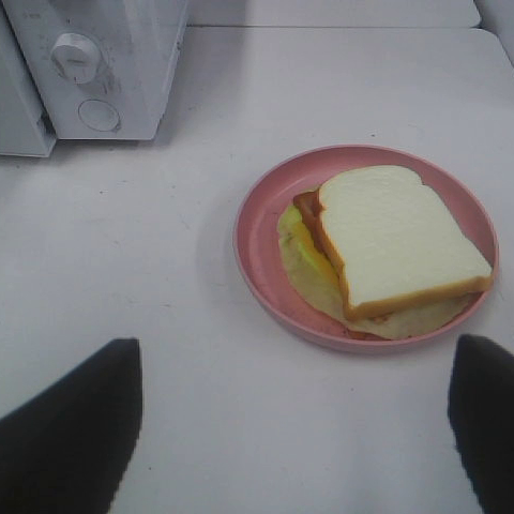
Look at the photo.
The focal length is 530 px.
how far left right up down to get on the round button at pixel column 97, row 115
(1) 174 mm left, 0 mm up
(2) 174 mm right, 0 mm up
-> (1)
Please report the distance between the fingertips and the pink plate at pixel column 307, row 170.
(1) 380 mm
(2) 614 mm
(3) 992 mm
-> (1)
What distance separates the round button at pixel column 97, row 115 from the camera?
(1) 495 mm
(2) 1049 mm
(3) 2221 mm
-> (1)
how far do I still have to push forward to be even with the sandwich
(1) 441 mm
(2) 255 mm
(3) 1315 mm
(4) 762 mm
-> (2)
